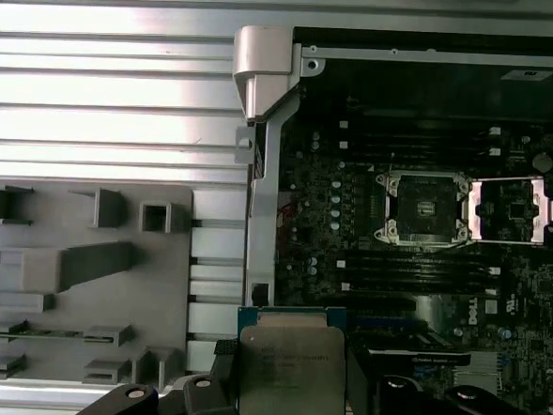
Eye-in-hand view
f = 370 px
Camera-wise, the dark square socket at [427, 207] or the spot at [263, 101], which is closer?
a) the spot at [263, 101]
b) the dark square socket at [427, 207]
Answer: a)
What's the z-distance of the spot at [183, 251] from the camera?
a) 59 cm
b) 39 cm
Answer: b)
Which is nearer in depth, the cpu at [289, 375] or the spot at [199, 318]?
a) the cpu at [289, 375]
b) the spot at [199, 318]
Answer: a)
